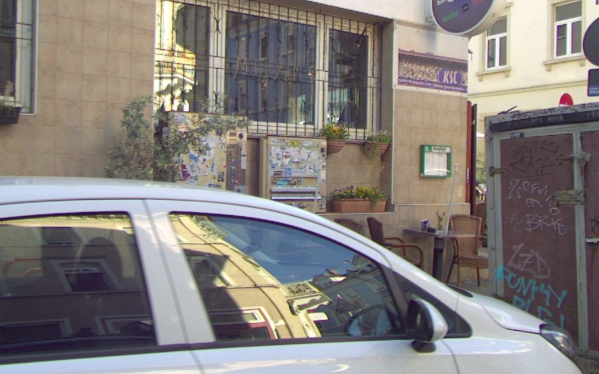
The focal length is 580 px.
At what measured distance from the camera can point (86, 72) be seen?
529 centimetres

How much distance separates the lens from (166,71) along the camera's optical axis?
42.4 ft

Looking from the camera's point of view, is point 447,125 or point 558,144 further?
point 447,125

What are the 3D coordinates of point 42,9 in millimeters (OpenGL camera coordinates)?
(-2348, 1564, -5072)

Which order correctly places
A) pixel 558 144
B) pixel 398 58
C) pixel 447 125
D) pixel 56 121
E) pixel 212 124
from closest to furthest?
pixel 558 144 → pixel 212 124 → pixel 56 121 → pixel 398 58 → pixel 447 125

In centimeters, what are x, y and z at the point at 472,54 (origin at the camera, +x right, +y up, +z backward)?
(702, 529, -2501)

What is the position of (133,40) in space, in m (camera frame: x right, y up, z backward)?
(-1.64, 1.39, -5.58)

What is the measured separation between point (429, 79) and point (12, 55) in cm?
533

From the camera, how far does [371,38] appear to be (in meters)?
7.87

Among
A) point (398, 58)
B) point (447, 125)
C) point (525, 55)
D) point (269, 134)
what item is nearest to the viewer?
point (269, 134)

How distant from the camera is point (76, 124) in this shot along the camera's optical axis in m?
5.26

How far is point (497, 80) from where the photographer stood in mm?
24053

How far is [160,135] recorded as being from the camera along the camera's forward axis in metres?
5.59

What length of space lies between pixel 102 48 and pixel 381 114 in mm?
3806

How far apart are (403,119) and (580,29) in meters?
2.25

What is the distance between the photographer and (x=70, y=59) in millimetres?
5197

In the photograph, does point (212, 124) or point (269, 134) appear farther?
point (269, 134)

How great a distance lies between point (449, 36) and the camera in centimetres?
833

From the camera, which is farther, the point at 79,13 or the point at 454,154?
the point at 454,154

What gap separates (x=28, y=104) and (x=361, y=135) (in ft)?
13.8

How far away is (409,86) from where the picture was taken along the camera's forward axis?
25.9 feet

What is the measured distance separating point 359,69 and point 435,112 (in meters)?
1.19

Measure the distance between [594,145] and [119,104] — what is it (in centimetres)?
397
